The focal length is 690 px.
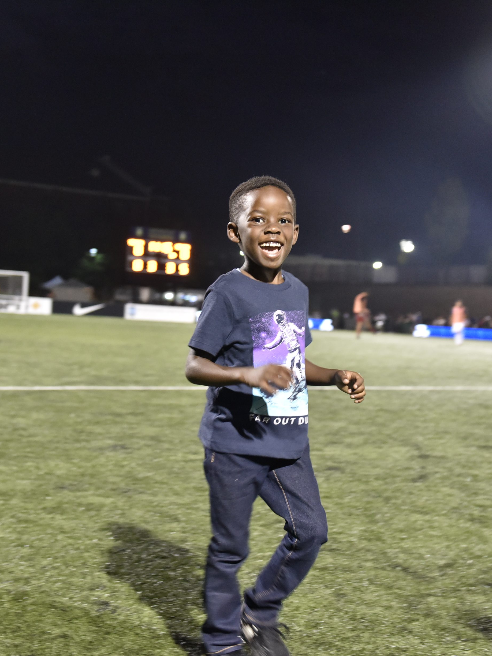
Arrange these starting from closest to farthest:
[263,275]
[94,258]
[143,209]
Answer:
[263,275] < [94,258] < [143,209]

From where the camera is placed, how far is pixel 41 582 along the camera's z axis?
2885 mm

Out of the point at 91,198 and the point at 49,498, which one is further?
the point at 91,198

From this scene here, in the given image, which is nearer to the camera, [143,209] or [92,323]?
[92,323]

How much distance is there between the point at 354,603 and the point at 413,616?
0.23 m

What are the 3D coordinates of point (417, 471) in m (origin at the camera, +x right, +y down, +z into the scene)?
(1.28, 1.07, 5.14)

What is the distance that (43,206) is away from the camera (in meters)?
64.9

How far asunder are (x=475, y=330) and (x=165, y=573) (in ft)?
107

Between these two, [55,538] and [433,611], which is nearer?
[433,611]

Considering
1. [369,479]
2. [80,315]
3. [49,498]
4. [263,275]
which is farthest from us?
[80,315]

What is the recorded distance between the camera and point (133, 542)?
3412 mm

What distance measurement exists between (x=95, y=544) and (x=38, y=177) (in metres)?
66.9

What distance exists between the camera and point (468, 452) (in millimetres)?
5868

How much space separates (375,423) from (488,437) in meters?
1.14

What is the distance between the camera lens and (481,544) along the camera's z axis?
11.7ft

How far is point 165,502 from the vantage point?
13.5ft

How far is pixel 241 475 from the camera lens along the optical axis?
2.21 metres

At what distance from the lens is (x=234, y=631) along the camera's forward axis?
7.56 ft

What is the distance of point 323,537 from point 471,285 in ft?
168

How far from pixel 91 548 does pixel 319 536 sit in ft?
4.81

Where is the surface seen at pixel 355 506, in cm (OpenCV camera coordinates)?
(66, 108, 417)

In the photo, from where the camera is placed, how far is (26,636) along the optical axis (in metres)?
2.41

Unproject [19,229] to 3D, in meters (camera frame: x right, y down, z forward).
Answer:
(-18.75, -8.20, 57.46)
